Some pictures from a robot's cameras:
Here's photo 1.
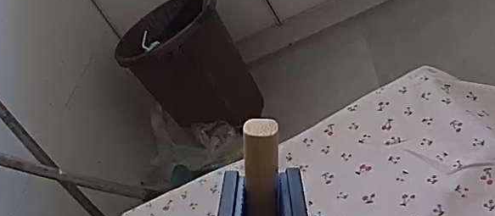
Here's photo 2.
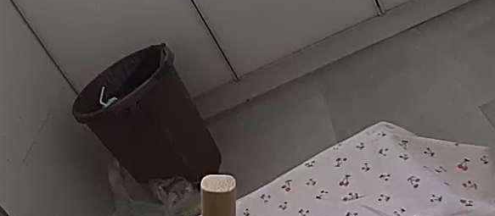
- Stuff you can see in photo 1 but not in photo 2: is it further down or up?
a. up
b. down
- b. down
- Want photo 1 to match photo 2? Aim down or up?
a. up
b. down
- a. up
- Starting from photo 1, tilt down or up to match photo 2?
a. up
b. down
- a. up
